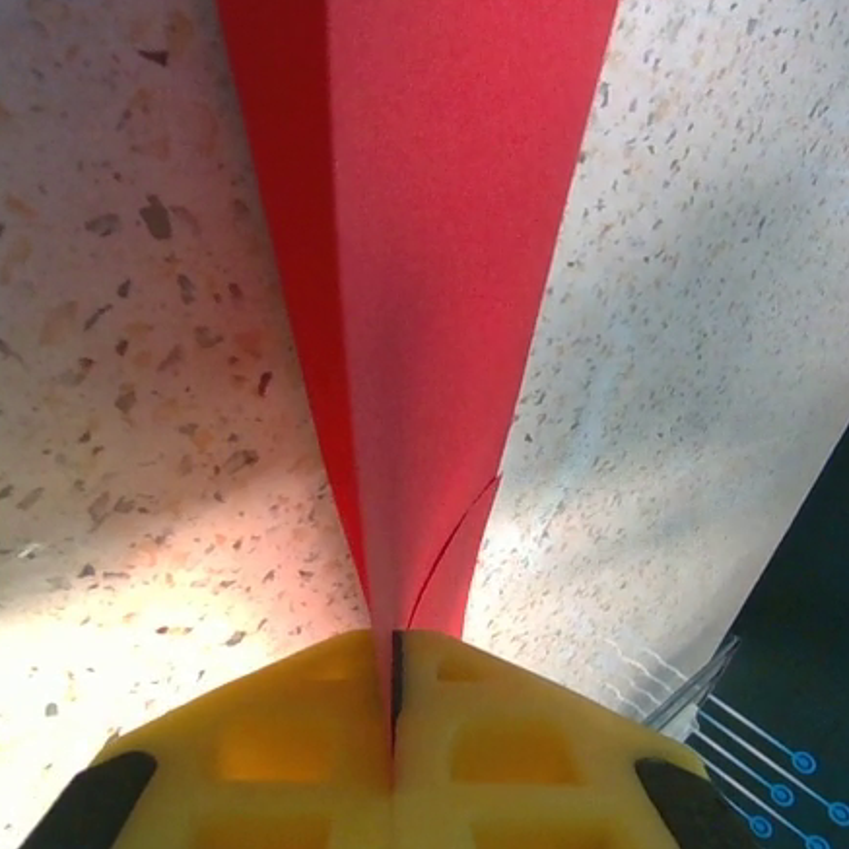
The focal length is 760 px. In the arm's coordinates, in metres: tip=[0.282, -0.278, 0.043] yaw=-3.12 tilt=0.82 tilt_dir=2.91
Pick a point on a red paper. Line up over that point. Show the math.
Red paper: at (414, 65)
Going straight down, the gripper lands at: (232, 529)
Error right in the picture ≈ 0.033 m
Error up in the picture ≈ 0.059 m
Picture right, in the arm's axes = (cos(yaw), sin(yaw)) = (cos(-3.12), sin(-3.12)) = (-1.000, -0.022)
Picture up, in the arm's axes = (-sin(yaw), cos(yaw)) = (0.022, -1.000)
Move = error right × picture right + error up × picture up = 0.033 × (-1.000, -0.022) + 0.059 × (0.022, -1.000) = (-0.032, -0.060) m
Target = tip + move = (0.282, -0.278) + (-0.032, -0.060) = (0.250, -0.338) m
Length of the move = √((-0.032)² + (-0.060)²) = 0.068 m
Lined up before moving (within 0.02 m)? 0.068 ≥ 0.02, so no
